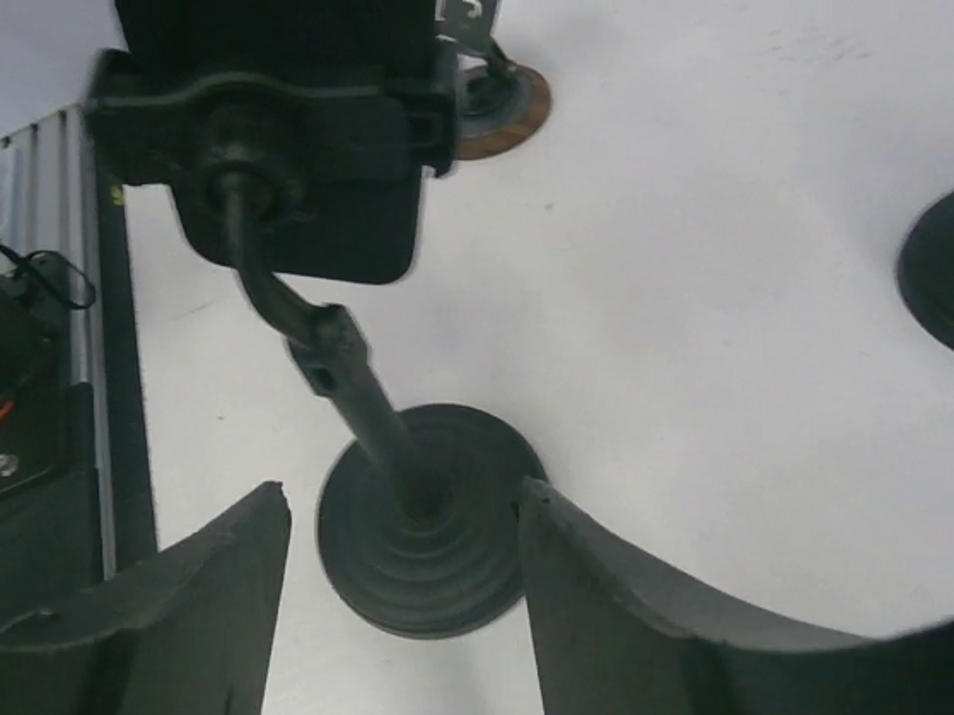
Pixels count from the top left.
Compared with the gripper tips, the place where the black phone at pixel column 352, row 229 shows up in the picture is higher.
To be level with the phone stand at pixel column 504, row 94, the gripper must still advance 36.5 centimetres.
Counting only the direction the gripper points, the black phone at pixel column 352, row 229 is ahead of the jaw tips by 8.1 centimetres.
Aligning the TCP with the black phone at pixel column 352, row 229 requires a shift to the left.
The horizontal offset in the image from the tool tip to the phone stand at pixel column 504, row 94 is 6.4 centimetres to the right.
